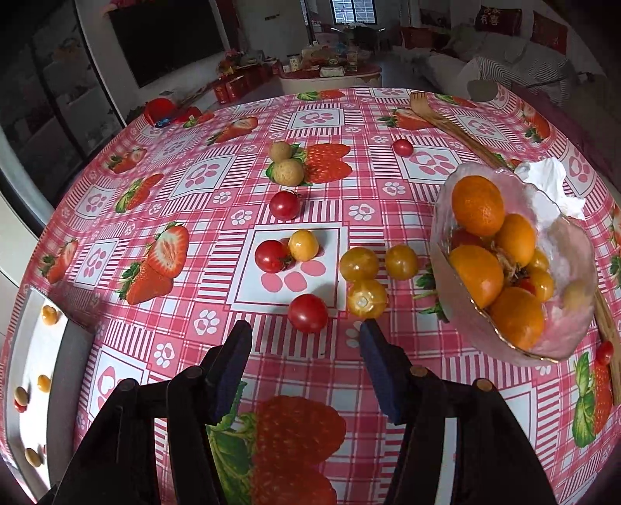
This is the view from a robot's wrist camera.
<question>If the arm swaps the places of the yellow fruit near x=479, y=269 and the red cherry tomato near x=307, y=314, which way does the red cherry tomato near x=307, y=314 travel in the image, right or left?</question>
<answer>Right.</answer>
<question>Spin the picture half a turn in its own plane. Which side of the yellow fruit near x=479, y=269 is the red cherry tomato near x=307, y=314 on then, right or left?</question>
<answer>Right.</answer>
